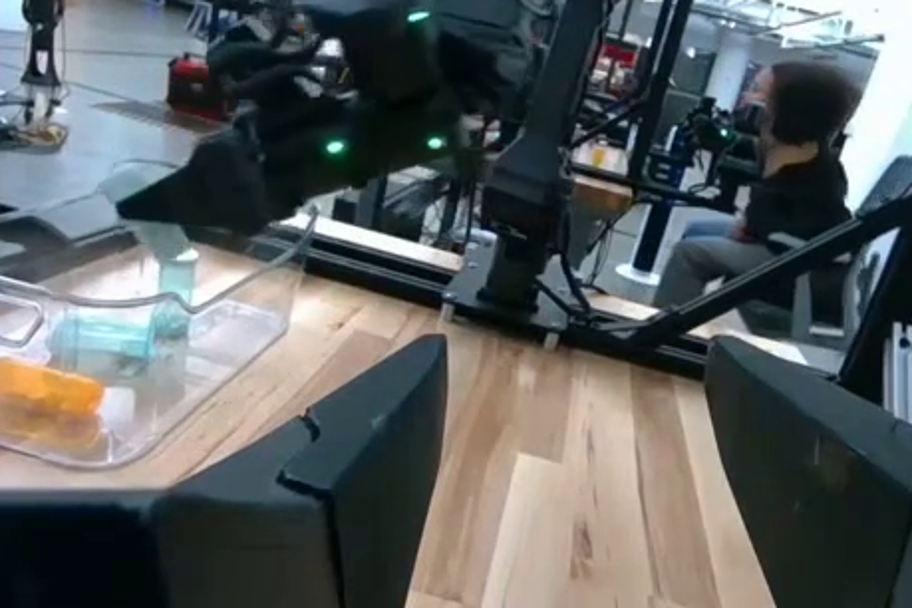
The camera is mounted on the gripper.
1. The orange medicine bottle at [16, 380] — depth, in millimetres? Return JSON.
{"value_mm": 339}
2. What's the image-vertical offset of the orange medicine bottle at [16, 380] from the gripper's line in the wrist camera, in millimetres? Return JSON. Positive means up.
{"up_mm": -123}
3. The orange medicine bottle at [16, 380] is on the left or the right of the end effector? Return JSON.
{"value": "left"}
